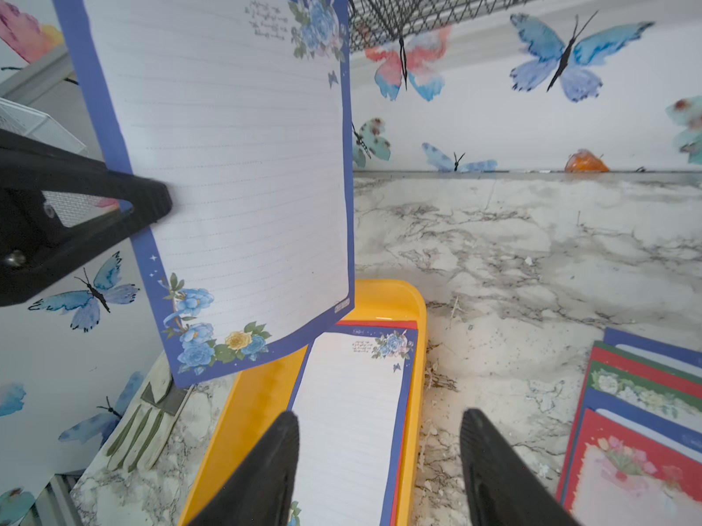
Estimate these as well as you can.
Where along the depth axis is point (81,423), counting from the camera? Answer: Point (81,423) sits about 22.9 inches away.
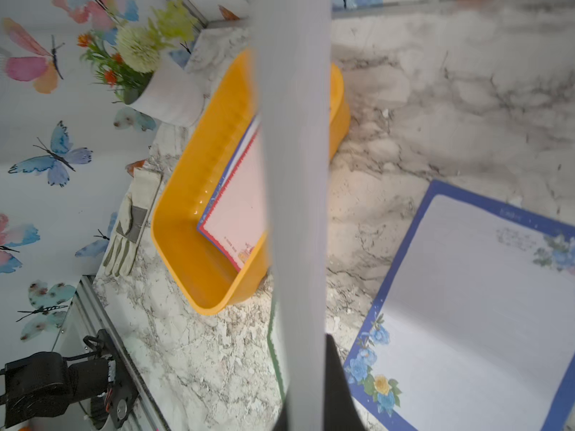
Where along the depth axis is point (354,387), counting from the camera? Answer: Point (354,387) sits about 10.7 inches away.
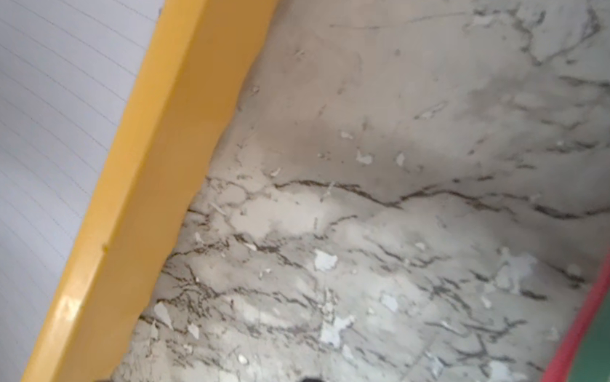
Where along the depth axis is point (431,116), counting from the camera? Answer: Point (431,116) sits about 5.6 inches away.
